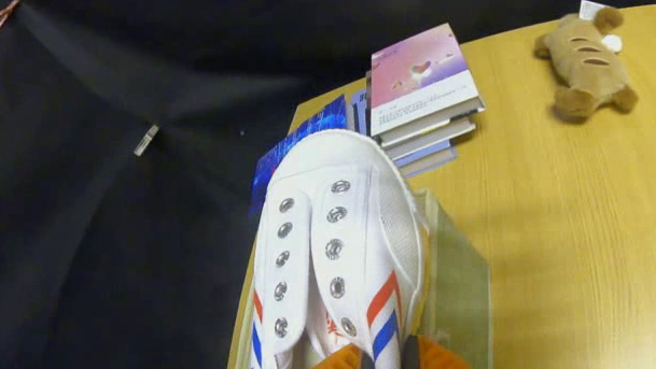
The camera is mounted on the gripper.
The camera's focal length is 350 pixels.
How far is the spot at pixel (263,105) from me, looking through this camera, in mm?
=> It's roughly 1014 millimeters from the lens.
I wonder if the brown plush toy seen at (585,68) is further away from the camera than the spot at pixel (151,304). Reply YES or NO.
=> NO.
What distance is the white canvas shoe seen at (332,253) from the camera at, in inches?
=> Depth: 6 inches.
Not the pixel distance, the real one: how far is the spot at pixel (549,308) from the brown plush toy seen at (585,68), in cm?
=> Around 36 centimeters.
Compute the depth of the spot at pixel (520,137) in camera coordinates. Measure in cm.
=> 45 centimeters from the camera.
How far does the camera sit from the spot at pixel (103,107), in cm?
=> The camera is 89 centimeters from the spot at pixel (103,107).
